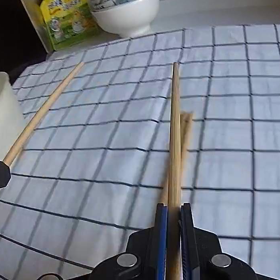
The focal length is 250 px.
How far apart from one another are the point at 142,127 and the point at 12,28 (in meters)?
0.482

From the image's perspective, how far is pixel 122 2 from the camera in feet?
1.270

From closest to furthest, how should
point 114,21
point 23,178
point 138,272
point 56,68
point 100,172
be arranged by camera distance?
point 138,272
point 100,172
point 23,178
point 114,21
point 56,68

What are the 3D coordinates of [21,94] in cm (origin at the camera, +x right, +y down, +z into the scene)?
(-23.2, -8.9, 43.7)

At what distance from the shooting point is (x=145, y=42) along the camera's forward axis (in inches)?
15.04

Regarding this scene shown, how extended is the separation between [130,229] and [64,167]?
111 millimetres

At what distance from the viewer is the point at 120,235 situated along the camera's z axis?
0.589ft

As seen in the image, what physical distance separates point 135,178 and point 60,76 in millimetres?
296

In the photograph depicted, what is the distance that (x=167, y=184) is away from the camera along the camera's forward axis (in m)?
0.199

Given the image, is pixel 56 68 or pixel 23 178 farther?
pixel 56 68

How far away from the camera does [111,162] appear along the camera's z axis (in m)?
0.235

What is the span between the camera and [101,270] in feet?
0.234

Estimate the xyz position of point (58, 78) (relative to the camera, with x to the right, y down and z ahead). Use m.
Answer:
(-0.150, -0.113, 0.423)

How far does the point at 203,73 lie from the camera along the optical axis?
292 mm

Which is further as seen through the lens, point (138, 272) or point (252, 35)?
point (252, 35)

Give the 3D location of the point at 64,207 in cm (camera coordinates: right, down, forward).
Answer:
(-7.1, 6.1, 21.5)

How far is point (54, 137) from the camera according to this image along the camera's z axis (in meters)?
0.299

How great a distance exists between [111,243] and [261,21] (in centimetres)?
43.0

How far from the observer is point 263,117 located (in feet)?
0.698

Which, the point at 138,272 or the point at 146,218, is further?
the point at 146,218

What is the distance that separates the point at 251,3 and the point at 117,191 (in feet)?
1.567

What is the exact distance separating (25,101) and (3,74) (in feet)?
0.329

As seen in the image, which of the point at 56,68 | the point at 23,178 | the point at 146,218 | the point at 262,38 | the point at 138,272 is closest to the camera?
the point at 138,272
